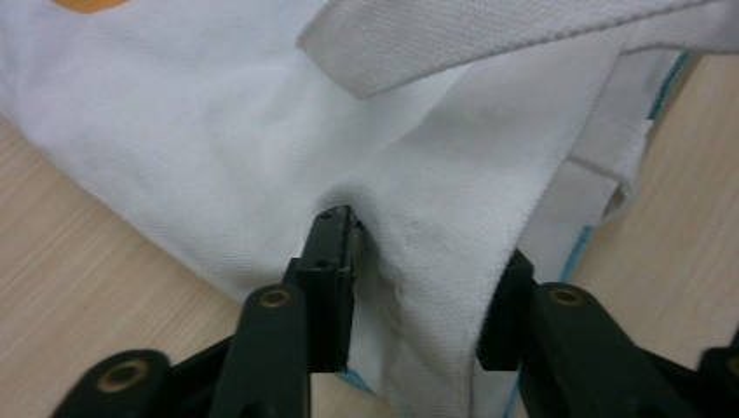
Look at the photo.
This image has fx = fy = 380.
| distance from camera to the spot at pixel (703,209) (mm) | 151 |
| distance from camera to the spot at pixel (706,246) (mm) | 146 |
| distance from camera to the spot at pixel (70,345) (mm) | 149 |
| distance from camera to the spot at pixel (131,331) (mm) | 148 |
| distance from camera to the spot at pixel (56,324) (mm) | 155 |
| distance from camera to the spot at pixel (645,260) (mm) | 148 |
